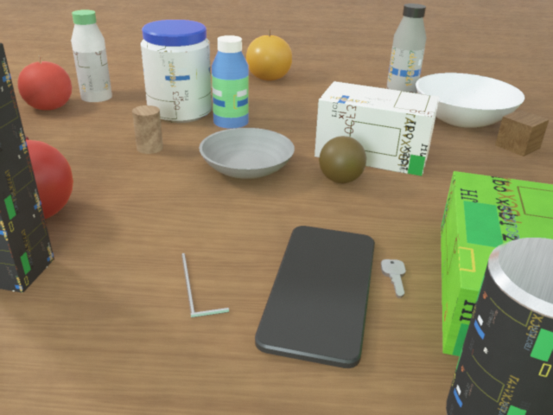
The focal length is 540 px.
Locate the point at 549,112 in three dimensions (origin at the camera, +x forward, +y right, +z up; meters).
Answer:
(0.789, 0.400, 0.139)

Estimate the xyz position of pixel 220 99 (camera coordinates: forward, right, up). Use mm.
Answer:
(691, -72, 138)

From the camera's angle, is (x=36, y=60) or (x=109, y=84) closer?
(x=109, y=84)

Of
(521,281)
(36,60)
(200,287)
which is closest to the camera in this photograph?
(521,281)

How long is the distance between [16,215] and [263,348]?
0.210 metres

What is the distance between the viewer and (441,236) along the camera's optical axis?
0.508 m

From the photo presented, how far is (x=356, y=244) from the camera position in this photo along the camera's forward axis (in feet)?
1.579

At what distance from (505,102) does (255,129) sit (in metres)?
0.369

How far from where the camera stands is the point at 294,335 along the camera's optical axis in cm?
38.5

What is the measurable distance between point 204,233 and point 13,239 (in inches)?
6.43

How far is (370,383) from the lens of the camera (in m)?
0.360

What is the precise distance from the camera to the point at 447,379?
0.365m

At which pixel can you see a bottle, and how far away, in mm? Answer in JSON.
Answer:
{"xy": [408, 50], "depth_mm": 753}

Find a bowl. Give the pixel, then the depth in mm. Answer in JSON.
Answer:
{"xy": [470, 97], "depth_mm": 793}

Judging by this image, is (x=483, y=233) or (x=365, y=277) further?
(x=365, y=277)

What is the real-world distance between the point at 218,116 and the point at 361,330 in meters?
0.403

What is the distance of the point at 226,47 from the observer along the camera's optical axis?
661mm

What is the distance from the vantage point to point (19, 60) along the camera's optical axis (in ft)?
3.034

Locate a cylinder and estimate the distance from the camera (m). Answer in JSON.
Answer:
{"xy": [148, 129], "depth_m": 0.623}

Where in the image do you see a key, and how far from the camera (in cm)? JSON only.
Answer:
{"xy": [394, 274], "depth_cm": 45.4}

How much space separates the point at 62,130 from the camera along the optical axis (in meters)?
0.687
